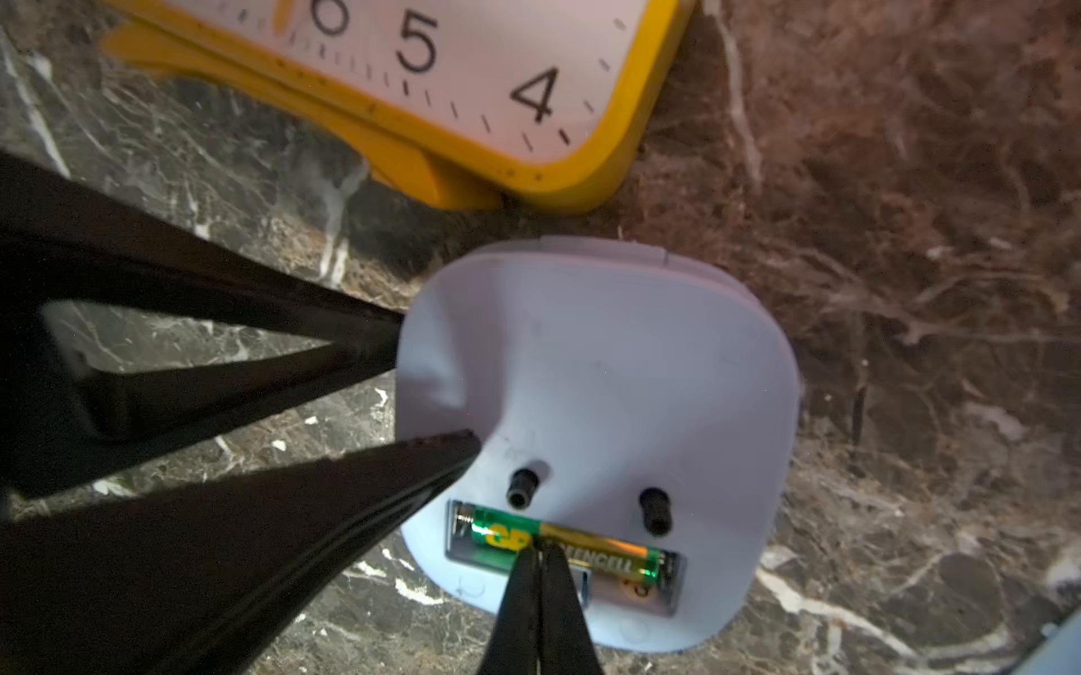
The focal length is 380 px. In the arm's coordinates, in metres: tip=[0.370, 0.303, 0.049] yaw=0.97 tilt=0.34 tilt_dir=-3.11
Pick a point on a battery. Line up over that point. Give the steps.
Battery: at (607, 553)
Where the gripper would land: (560, 481)
Gap right in the image ≈ 0.017 m
Gap up in the image ≈ 0.005 m, ignoring height (the point only appears below the landing spot because of the viewpoint)
Image right, in the arm's axes = (cos(yaw), sin(yaw)) = (cos(0.97), sin(0.97)) = (0.565, 0.825)
Image up, in the arm's axes = (-sin(yaw), cos(yaw)) = (-0.825, 0.565)
Move = gap right · image right + gap up · image up = 0.017 · (0.565, 0.825) + 0.005 · (-0.825, 0.565) = (0.005, 0.017) m
Goal = tip + move = (0.370, 0.303) + (0.005, 0.017) = (0.375, 0.320) m
Length of the move = √(0.005² + 0.017²) = 0.018 m
Lined up already (within 0.02 m)? 0.018 < 0.02, so yes
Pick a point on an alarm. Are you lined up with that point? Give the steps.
Alarm: at (613, 380)
Where the gripper would land: (560, 481)
Gap right in the image ≈ 0.017 m
Gap up in the image ≈ 0.047 m
Image right, in the arm's axes = (cos(yaw), sin(yaw)) = (cos(0.97), sin(0.97)) = (0.565, 0.825)
Image up, in the arm's axes = (-sin(yaw), cos(yaw)) = (-0.825, 0.565)
Move = gap right · image right + gap up · image up = 0.017 · (0.565, 0.825) + 0.047 · (-0.825, 0.565) = (-0.029, 0.041) m
Goal = tip + move = (0.370, 0.303) + (-0.029, 0.041) = (0.341, 0.344) m
Length of the move = √((-0.029)² + 0.041²) = 0.050 m
Lined up (within 0.02 m)? 0.050 ≥ 0.02, so no
